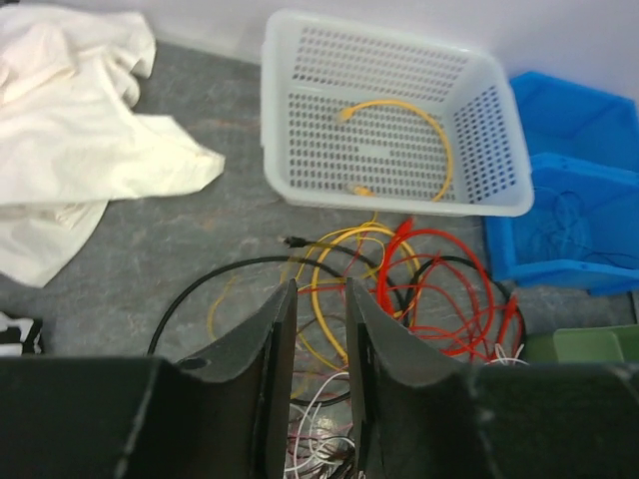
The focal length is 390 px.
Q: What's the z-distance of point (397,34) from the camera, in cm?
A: 53.1
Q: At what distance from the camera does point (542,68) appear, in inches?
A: 23.2
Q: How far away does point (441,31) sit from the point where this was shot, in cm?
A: 54.2
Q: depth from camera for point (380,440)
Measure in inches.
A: 2.8
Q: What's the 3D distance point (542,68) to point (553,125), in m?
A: 0.120
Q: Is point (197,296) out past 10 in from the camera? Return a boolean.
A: True
